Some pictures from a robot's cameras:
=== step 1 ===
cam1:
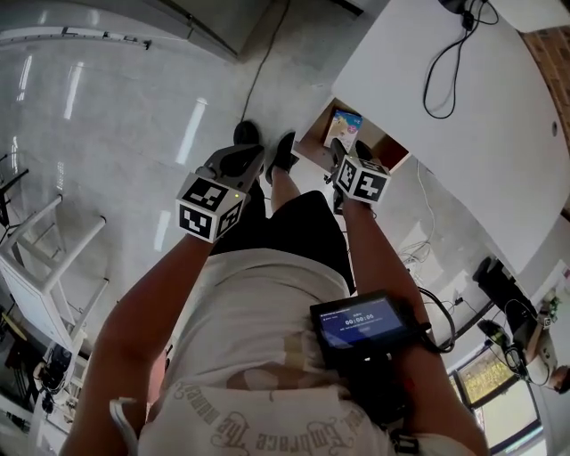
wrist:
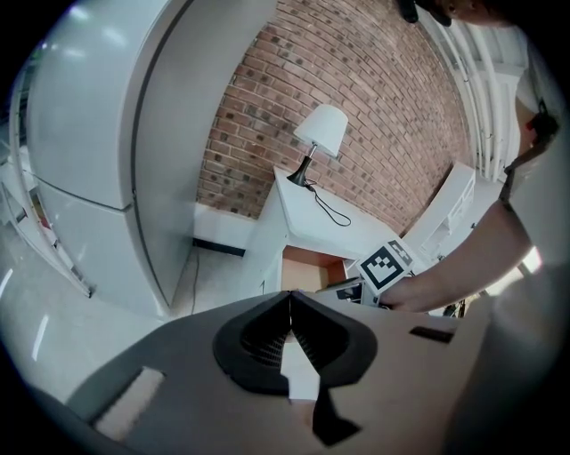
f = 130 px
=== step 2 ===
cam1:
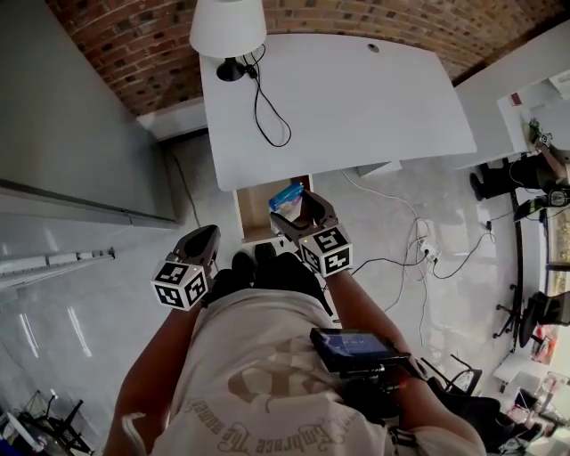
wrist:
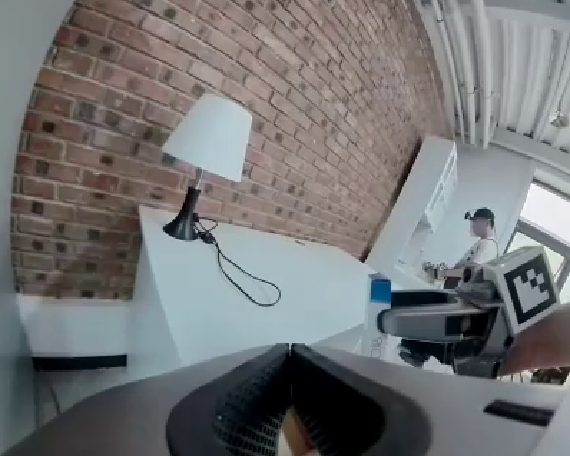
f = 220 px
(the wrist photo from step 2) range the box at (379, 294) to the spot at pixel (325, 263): 79.6 centimetres
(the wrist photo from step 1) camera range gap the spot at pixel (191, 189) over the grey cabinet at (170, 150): 31.3 centimetres
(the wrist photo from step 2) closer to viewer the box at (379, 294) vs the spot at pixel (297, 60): the box at (379, 294)
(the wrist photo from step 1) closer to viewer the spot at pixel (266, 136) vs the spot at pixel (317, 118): the spot at pixel (317, 118)
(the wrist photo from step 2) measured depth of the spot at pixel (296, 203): 110.6 centimetres
